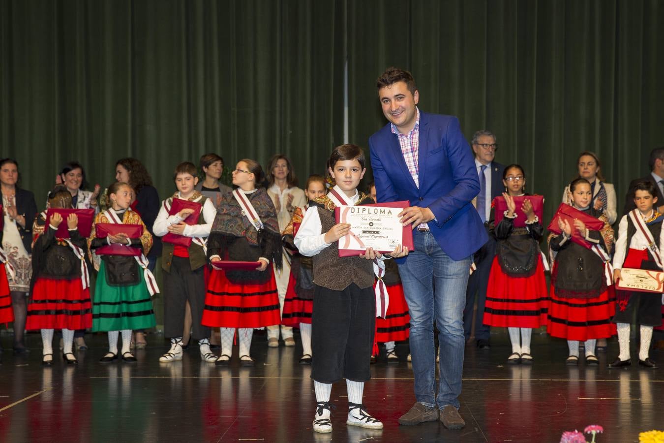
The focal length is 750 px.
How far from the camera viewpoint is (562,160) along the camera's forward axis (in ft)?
26.8

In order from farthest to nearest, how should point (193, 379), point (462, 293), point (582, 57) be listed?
point (582, 57) > point (193, 379) > point (462, 293)

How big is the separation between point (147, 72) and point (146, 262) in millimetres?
3063

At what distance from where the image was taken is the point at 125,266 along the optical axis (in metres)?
5.96

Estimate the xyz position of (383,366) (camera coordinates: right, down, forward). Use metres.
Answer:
(0.40, 1.12, 5.83)

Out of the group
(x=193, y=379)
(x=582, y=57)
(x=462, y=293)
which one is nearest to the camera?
(x=462, y=293)

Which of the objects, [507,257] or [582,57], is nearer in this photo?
[507,257]

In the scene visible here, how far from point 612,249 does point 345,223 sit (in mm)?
3878

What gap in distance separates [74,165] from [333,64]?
2.95 m

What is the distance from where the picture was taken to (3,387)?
502cm

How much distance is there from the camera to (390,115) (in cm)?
369

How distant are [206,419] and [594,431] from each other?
248 centimetres

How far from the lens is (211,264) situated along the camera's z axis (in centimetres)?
568

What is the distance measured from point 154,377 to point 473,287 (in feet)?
9.82

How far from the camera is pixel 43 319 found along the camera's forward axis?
5953 mm

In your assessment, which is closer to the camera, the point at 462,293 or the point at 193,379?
the point at 462,293

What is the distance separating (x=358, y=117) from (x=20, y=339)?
13.4 ft

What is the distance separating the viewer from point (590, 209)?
19.5ft

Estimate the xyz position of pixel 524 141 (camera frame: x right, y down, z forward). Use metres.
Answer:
(2.10, -0.87, 8.22)

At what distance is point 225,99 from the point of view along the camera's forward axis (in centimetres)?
835

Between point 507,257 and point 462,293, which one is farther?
point 507,257

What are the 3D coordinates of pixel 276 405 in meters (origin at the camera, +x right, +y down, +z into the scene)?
(-0.32, 1.06, 4.36)

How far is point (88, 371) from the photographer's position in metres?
5.62
